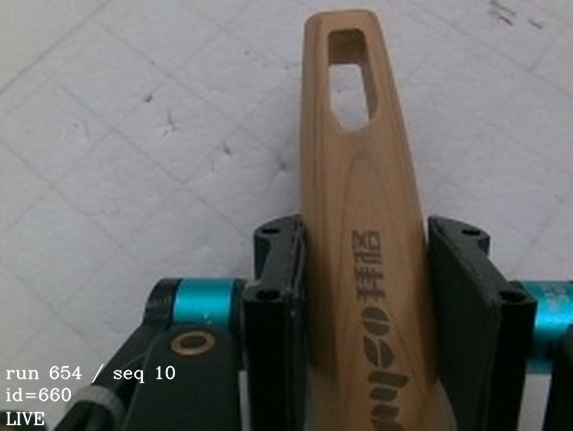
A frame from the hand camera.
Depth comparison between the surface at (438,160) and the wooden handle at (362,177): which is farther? surface at (438,160)
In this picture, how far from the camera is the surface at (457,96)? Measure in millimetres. 128
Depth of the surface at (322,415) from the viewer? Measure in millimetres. 78
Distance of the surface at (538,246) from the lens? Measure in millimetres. 112
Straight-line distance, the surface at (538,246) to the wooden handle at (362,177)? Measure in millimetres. 54
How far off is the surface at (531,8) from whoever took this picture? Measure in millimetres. 137
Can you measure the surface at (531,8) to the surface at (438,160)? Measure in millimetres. 54
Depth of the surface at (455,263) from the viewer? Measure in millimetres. 76
